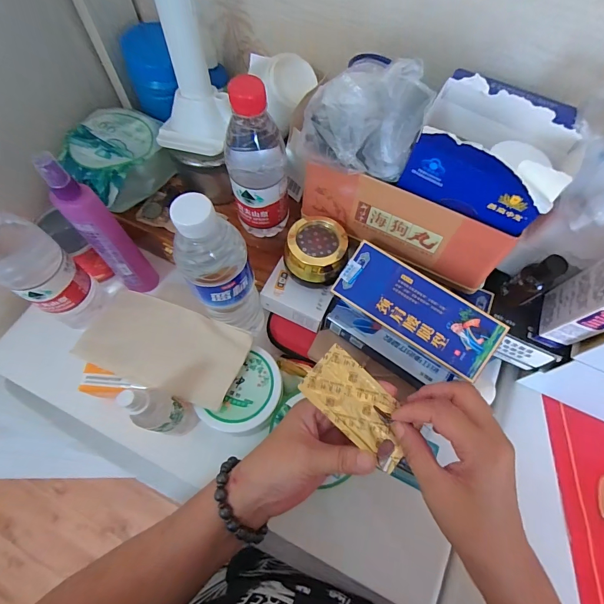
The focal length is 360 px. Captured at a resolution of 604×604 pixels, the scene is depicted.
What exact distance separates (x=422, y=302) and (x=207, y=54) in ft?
1.169

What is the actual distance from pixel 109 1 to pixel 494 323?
20.87 inches

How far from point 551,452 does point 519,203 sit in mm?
307

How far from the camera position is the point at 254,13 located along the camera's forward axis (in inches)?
15.48

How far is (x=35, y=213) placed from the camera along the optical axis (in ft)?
1.591

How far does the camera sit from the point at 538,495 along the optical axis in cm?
38.7

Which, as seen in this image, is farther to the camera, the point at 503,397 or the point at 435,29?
the point at 503,397

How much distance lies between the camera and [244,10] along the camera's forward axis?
1.292ft

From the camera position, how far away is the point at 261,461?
28.9 cm

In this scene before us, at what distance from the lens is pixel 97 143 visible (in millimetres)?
420

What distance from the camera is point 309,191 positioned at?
0.366 meters

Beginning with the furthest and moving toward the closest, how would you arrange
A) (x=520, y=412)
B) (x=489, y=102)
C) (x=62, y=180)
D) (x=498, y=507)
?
(x=520, y=412)
(x=62, y=180)
(x=489, y=102)
(x=498, y=507)

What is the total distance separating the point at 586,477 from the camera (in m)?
0.385

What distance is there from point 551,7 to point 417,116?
138 mm

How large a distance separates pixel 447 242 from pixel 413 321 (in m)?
0.081

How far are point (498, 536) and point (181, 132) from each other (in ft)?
1.543

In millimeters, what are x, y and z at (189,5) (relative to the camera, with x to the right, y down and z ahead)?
(-103, -273, 337)

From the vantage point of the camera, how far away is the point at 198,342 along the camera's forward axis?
379mm

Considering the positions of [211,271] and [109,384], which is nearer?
[211,271]

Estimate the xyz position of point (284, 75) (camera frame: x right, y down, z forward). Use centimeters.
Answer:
(-1.8, -23.6, 37.8)

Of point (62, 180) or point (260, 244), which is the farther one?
point (260, 244)

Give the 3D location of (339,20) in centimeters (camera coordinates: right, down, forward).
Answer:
(3.8, -28.0, 36.1)

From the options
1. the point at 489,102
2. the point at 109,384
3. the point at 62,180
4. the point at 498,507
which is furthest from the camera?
the point at 109,384
